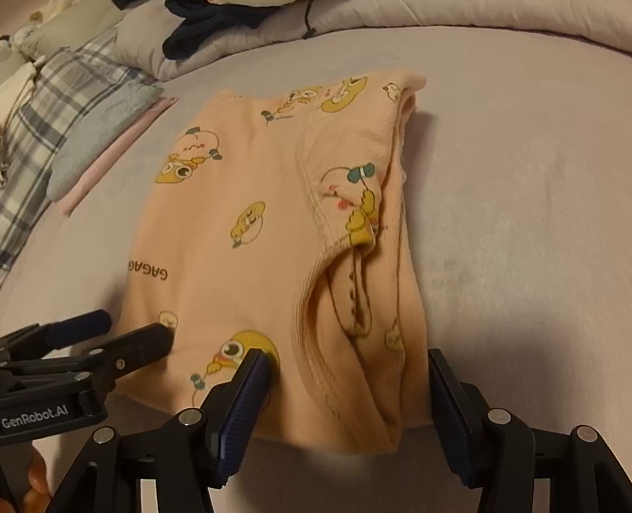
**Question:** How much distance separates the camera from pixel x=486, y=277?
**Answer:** 118 millimetres

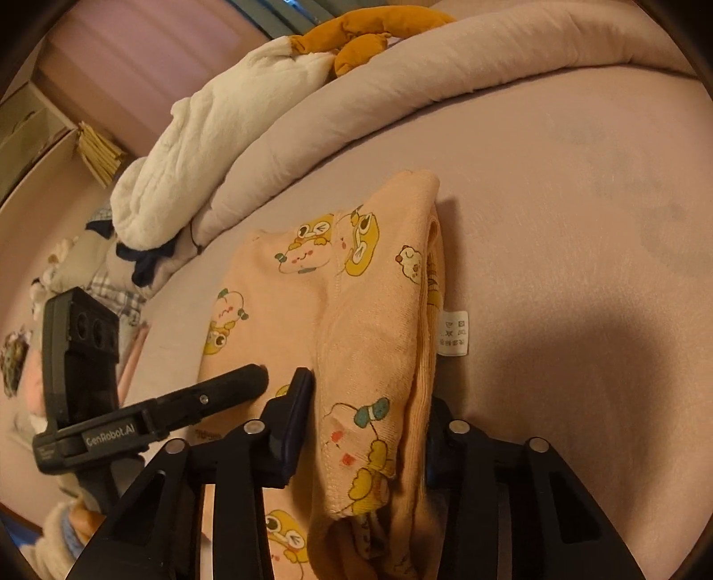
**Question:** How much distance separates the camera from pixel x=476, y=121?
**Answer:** 159 millimetres

